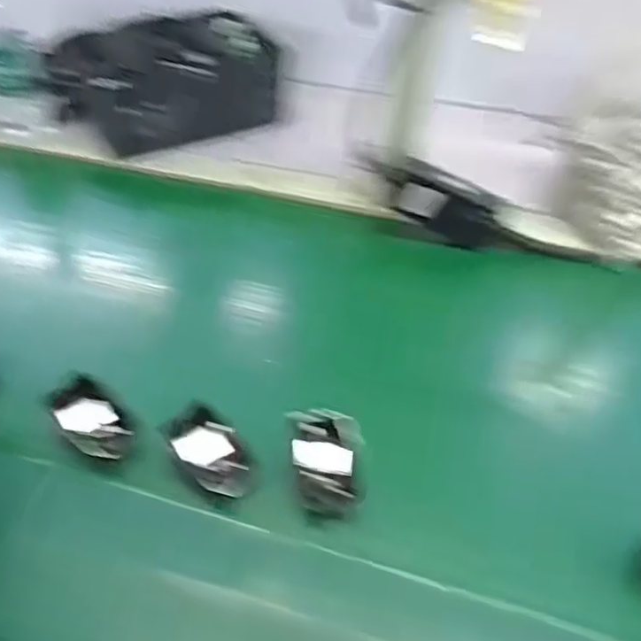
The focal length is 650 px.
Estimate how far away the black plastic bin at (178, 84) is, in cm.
83.3
